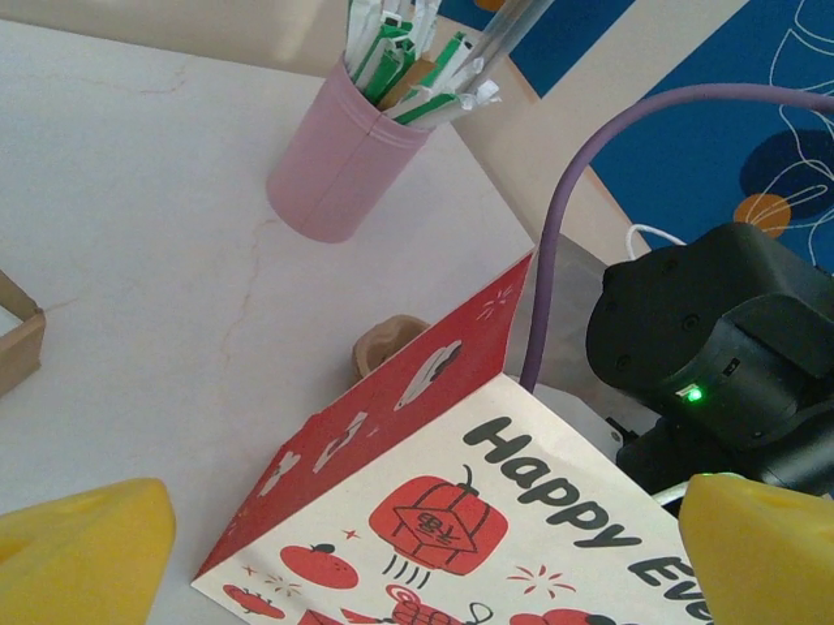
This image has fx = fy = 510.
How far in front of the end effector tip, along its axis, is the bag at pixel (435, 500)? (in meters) Around 0.066 metres forward.
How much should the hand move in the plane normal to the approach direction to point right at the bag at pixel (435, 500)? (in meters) Go 0.004 metres right and 0.068 metres down.
